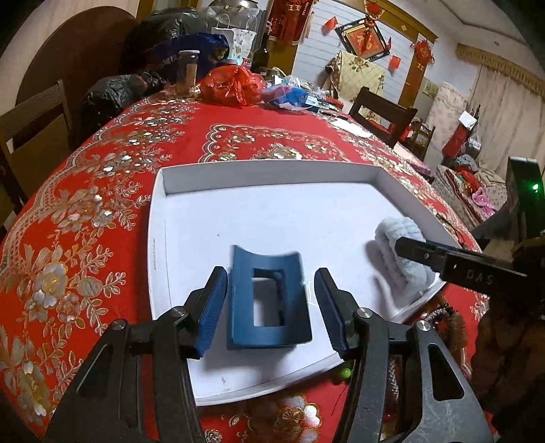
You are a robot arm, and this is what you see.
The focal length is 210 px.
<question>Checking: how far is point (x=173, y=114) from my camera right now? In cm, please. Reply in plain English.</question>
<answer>Relative to the camera, point (x=173, y=114) sits at a depth of 43.6 cm.</answer>
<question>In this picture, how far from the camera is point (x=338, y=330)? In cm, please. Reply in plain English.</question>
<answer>From where the picture was taken, point (x=338, y=330) is about 7.4 cm away.</answer>
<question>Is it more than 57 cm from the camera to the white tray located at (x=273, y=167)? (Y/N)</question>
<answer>N.</answer>
